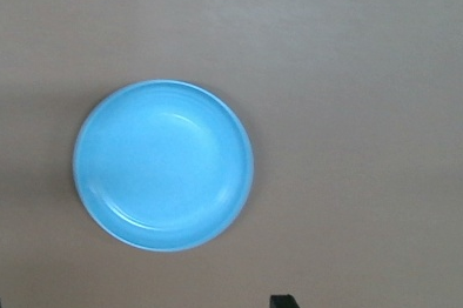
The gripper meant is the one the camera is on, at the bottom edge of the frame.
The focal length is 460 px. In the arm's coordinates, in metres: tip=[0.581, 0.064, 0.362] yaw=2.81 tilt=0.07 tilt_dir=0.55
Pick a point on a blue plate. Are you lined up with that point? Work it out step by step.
Blue plate: pixel (162, 158)
Spot straight below the gripper: (168, 135)
Error right in the image ≈ -0.007 m
Error up in the image ≈ -0.027 m
Image right, in the arm's axes = (cos(yaw), sin(yaw)) = (cos(2.81), sin(2.81)) = (-0.946, 0.326)
Image up, in the arm's axes = (-sin(yaw), cos(yaw)) = (-0.326, -0.946)
Move = error right × image right + error up × image up = -0.007 × (-0.946, 0.326) + (-0.027) × (-0.326, -0.946) = (0.015, 0.023) m
New position = tip + move = (0.581, 0.064) + (0.015, 0.023) = (0.596, 0.087) m
Length of the move = √(0.015² + 0.023²) = 0.027 m
Lined up (within 0.02 m)? 0.027 ≥ 0.02, so no
